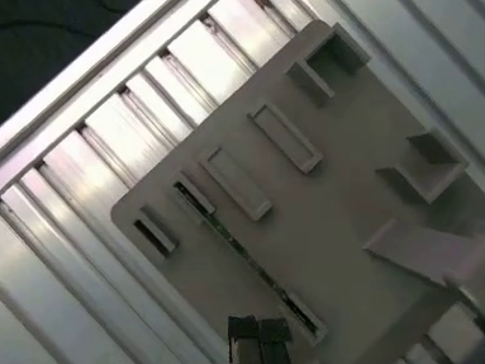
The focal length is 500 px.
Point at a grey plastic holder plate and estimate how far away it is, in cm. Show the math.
Location: (257, 216)
Edge pixels: (216, 112), (422, 333)
Size in the image = √((422 − 216)² + (333 − 112)²) = 302 px
Physical size ≈ 21.6 cm
Distance = focal length × physical size / size in the image = 500 × 21.6 / 302 = 35.8 cm
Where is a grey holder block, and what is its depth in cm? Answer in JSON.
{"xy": [476, 266], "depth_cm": 21.9}
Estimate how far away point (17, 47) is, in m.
1.198
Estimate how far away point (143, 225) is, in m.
0.334
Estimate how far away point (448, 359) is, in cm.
36.1
